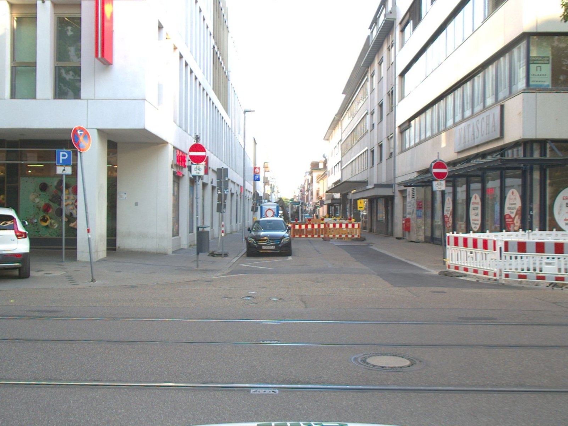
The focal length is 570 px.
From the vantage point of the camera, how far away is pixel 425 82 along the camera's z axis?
29.2 m

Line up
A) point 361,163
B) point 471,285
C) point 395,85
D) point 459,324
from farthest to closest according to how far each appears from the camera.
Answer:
point 361,163 → point 395,85 → point 471,285 → point 459,324

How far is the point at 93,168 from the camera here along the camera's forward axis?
1701cm

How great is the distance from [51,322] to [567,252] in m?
10.9

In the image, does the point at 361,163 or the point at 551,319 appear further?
the point at 361,163

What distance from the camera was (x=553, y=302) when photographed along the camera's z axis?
34.0ft

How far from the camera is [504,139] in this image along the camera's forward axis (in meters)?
18.8

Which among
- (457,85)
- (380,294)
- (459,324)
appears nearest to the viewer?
(459,324)

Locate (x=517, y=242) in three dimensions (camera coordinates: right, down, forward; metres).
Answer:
(5.50, 0.67, 13.67)

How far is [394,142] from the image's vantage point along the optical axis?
3716cm

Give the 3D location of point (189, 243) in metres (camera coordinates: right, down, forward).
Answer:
(-4.35, 1.34, 26.33)

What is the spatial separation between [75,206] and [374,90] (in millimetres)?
30966

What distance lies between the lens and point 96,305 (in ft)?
32.0

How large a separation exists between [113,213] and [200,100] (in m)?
9.46

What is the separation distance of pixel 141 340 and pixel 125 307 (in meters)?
2.75

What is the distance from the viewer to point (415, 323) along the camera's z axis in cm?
835

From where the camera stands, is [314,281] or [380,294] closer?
[380,294]

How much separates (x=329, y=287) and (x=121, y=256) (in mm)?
8954

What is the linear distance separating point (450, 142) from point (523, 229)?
9.69 metres

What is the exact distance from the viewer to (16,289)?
1239 centimetres

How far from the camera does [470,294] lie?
450 inches

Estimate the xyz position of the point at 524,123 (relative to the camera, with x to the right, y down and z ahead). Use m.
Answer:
(7.19, -2.57, 17.30)

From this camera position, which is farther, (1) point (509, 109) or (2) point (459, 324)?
(1) point (509, 109)
